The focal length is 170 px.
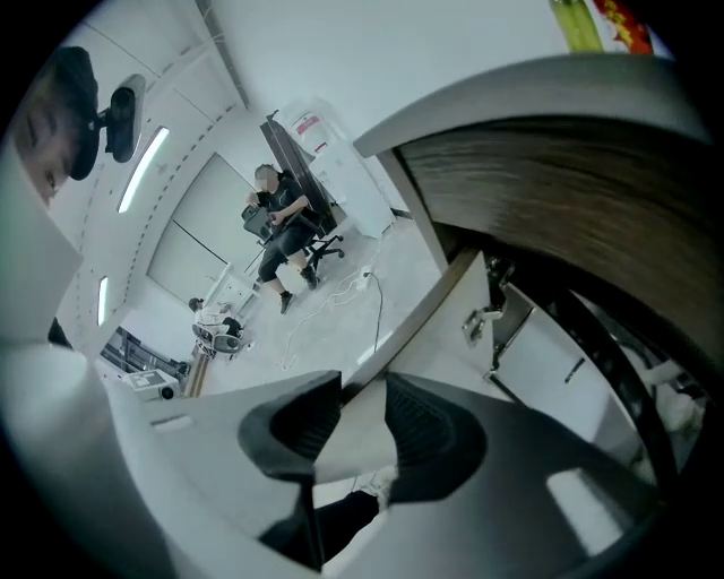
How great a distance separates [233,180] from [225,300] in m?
2.278

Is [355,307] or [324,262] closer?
[355,307]

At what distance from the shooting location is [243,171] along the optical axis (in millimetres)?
2404

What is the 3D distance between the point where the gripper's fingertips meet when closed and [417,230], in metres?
1.322

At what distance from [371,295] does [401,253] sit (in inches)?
14.83

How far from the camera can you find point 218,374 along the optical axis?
1957 mm

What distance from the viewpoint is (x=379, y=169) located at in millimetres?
1084

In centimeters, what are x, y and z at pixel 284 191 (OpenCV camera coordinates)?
(-70.9, -86.5, 133.3)

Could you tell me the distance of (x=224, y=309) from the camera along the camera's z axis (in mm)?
2436

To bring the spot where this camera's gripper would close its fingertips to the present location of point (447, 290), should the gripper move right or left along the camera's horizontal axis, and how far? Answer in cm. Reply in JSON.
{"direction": "right", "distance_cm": 6.3}

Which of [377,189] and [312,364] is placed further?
[377,189]

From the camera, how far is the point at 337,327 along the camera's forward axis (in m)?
1.141

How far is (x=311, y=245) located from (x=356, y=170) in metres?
0.941

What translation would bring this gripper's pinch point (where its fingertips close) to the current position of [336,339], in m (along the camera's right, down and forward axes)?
(-0.168, 0.287, 0.970)

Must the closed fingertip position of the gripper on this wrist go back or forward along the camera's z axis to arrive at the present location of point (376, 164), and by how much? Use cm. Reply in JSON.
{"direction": "forward", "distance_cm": 95.6}

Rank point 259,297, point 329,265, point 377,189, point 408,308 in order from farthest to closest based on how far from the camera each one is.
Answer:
point 259,297 → point 329,265 → point 377,189 → point 408,308

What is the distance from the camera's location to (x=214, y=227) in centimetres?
272.6

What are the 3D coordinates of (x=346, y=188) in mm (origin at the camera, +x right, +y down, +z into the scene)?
(-129, -773, 1208)

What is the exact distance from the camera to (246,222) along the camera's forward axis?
2.220 metres

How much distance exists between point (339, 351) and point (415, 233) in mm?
1000

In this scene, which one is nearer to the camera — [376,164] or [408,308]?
[408,308]

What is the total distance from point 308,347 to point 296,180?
1.956 metres

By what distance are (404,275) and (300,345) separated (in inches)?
37.26

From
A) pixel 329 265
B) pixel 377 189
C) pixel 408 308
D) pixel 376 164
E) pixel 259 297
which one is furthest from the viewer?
pixel 259 297

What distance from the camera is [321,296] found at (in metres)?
1.474

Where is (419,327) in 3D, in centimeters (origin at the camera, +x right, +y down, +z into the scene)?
(3.6, 2.6, 10.6)

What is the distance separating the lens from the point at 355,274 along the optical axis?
53.98 inches
